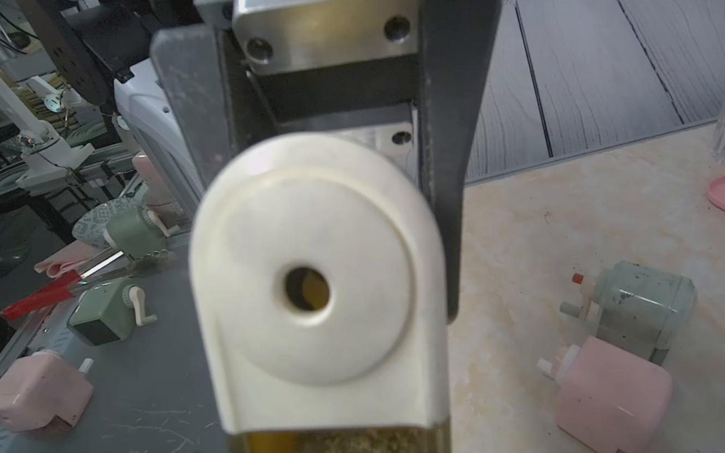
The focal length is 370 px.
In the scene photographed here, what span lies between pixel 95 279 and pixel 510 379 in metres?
0.655

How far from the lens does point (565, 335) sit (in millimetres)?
371

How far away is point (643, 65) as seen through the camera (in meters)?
0.590

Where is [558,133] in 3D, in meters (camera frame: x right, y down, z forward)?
(0.347, -0.150, 0.646)

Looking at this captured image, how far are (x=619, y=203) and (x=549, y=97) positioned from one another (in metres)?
0.214

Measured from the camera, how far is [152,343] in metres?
0.512

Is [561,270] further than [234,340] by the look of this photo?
Yes

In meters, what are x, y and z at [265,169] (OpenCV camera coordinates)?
(-0.016, -0.009, 0.064)

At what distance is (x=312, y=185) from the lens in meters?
0.062

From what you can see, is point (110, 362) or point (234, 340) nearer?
point (234, 340)

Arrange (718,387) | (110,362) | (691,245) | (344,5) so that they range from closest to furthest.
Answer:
(344,5), (718,387), (691,245), (110,362)

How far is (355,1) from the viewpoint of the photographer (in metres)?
0.097

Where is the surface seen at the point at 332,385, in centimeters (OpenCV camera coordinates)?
(-0.6, 2.9, 7.0)

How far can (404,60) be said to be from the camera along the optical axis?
0.111m

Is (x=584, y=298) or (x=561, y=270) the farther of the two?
(x=561, y=270)

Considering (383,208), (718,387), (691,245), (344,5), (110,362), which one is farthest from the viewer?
(110,362)

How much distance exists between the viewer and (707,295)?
0.365 m

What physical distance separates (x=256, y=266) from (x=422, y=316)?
0.101 feet

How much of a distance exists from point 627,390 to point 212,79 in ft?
1.032

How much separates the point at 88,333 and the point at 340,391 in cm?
58.6

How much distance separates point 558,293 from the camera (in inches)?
16.14

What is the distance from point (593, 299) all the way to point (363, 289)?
34.7 cm

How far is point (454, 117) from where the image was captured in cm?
9.4
